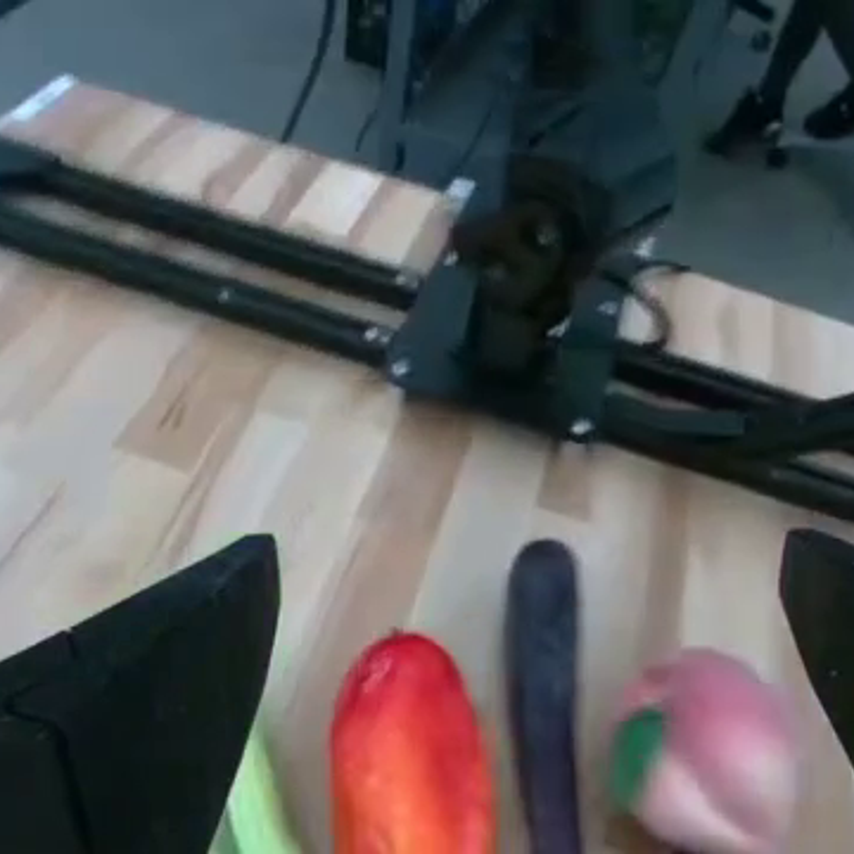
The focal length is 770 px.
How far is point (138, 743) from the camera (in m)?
0.07
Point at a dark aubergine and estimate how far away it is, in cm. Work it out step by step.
Pixel: (542, 677)
Endpoints: (507, 697), (578, 695)
Size in the image = √((578 - 507)² + (697 - 695)²) = 71 px
True size ≈ 3.1 cm
Depth = focal length · true size / size in the image = 770 · 3.1 / 71 = 33.6 cm
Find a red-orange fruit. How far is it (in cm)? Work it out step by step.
Pixel: (413, 748)
Endpoints: (328, 742), (482, 742)
Size in the image = 482 - 328 = 154 px
True size ≈ 5.8 cm
Depth = focal length · true size / size in the image = 770 · 5.8 / 154 = 29.0 cm
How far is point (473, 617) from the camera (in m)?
0.38
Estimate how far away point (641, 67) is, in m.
0.35
